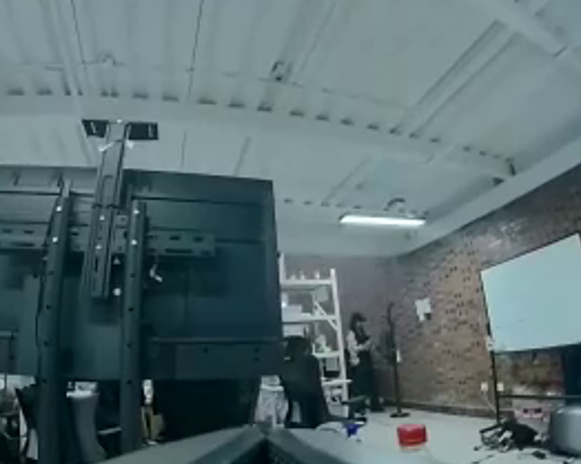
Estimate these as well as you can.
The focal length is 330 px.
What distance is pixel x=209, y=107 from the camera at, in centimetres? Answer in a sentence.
The distance between the lens and pixel x=209, y=107 is 267.0 cm.
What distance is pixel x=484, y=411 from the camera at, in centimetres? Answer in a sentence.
The distance between the lens and pixel x=484, y=411 is 370.4 cm.
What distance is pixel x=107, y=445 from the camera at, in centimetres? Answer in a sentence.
The distance between the lens and pixel x=107, y=445 is 153.3 cm.
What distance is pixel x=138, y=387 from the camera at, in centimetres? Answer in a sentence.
The distance between the lens and pixel x=138, y=387 is 76.9 cm.
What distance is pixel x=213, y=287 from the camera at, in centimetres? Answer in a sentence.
The distance between the lens and pixel x=213, y=287 is 106.7 cm.
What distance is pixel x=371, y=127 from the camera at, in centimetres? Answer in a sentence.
The distance between the lens and pixel x=371, y=127 is 320.2 cm.
